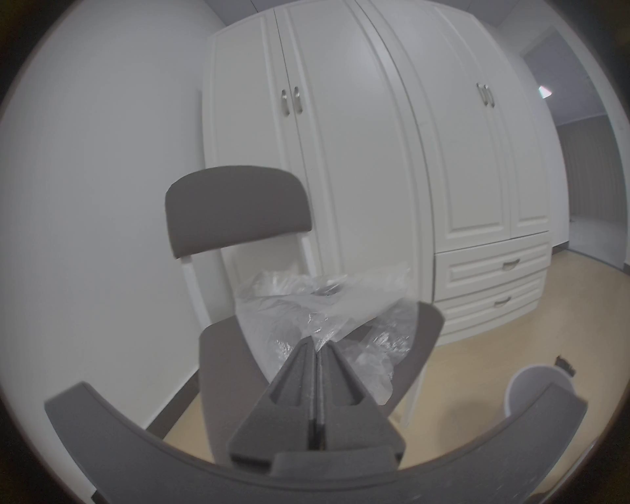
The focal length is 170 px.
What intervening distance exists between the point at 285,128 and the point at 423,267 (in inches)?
26.58

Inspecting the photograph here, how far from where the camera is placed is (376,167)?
0.487 meters

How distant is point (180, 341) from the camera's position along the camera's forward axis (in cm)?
55.0

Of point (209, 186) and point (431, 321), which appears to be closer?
point (431, 321)

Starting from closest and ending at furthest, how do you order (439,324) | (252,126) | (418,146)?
(439,324), (418,146), (252,126)

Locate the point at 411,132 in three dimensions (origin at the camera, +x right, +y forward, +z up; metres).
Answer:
(0.319, 0.438, 0.395)

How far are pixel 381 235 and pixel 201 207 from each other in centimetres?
51.5

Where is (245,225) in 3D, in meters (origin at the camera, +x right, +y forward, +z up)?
(-0.169, 0.396, 0.066)

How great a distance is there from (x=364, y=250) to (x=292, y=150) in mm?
411

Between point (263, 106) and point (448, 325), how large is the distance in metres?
1.128

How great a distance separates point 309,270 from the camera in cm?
52.9

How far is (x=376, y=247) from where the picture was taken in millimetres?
545

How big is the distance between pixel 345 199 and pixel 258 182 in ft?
0.882

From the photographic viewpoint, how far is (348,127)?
46.9 cm

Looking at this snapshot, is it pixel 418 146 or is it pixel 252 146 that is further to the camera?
pixel 252 146

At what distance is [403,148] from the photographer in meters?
0.457

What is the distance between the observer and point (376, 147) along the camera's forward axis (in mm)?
471

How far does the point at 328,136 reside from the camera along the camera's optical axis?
1.591ft

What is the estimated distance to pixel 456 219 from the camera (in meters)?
0.478

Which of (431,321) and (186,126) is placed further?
(186,126)

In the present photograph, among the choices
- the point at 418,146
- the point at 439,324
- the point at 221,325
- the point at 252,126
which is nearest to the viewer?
the point at 439,324

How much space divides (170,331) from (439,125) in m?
1.259

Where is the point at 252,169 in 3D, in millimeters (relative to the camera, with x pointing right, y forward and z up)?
(-168, 416, 223)
